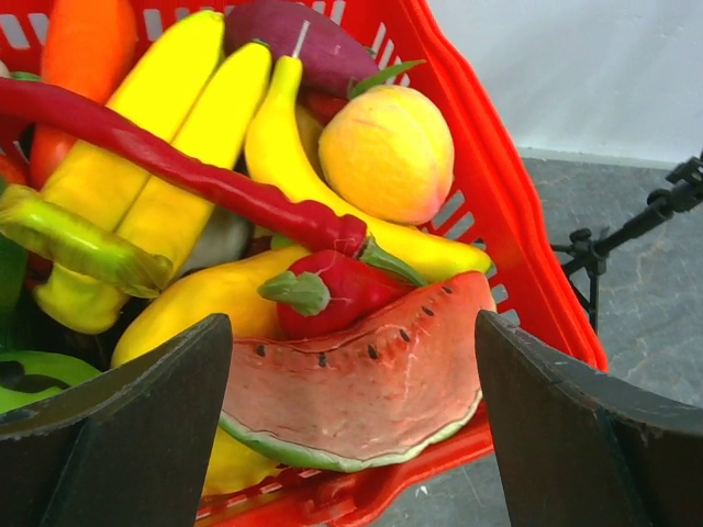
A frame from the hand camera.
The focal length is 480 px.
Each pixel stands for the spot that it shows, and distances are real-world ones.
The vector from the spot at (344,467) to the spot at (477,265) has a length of 14.2 centimetres.
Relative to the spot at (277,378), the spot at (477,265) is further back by 9.0 centimetres.
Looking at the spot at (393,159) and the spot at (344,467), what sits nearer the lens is the spot at (344,467).
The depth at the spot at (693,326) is 55.6 centimetres.
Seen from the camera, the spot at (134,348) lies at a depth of 19.2 centimetres.
